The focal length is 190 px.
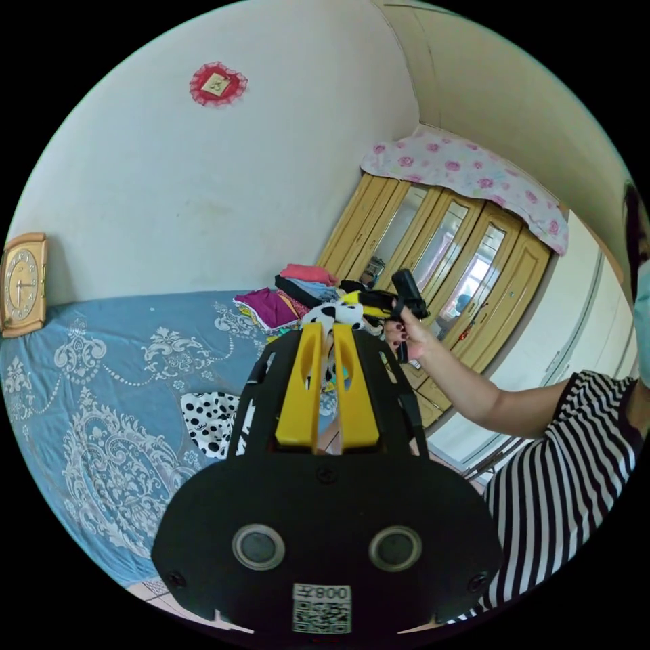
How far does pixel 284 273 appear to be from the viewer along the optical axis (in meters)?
1.390

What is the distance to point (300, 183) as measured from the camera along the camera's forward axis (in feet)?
3.740

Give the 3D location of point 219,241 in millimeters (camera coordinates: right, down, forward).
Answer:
(-654, -539, 961)

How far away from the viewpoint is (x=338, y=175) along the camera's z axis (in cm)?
135.9

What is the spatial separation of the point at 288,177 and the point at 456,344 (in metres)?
1.868

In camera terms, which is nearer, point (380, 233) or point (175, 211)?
point (175, 211)

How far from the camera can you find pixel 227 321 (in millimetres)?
965

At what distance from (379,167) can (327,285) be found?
1336 millimetres

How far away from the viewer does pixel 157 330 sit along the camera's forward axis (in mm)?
634

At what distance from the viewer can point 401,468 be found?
0.155 ft

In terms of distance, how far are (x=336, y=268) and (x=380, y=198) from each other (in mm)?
815

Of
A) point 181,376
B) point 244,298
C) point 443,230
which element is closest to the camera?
point 181,376

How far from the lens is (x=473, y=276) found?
1.317m

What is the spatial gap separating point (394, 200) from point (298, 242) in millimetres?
972

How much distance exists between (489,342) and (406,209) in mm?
1410

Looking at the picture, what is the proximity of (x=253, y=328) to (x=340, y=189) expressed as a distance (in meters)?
1.510

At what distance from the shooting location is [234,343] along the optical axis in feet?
2.810

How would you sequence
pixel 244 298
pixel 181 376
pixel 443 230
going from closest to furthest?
pixel 181 376 < pixel 244 298 < pixel 443 230

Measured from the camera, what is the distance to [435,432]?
1532 mm

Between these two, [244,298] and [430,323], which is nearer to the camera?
[244,298]

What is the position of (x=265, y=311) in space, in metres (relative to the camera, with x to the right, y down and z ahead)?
(-0.378, -0.117, 1.104)

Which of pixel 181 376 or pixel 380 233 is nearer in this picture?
pixel 181 376

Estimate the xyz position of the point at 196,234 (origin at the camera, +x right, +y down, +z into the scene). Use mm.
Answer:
(-720, -527, 812)
